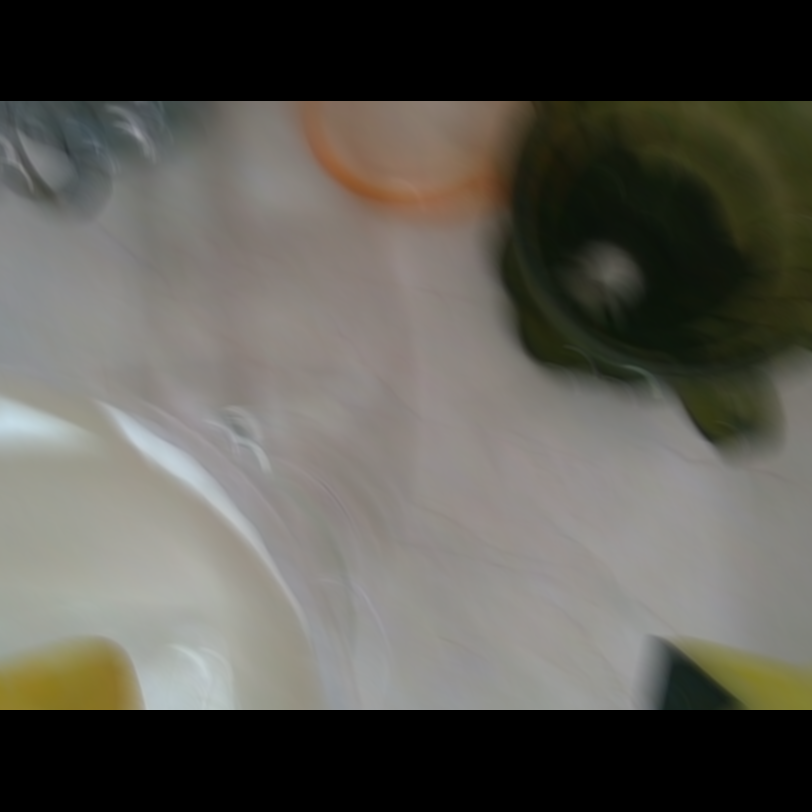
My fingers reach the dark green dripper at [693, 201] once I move 4 inches to the right, 2 inches up and 7 inches forward.
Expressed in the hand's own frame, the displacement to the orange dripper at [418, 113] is 0 inches to the right, 3 inches up and 9 inches forward.
